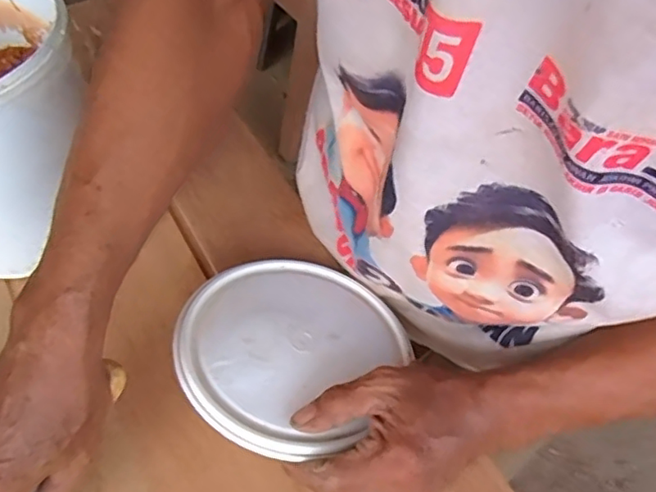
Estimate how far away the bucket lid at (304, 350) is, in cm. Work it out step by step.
Opposite edges: (173, 357), (412, 357)
True span ~ 18.0 cm
Span in the image = 412 - 173 = 239 px
Focal length ~ 600 px
Depth = focal length * true span / span in the image = 600 * 18.0 / 239 = 45.2 cm
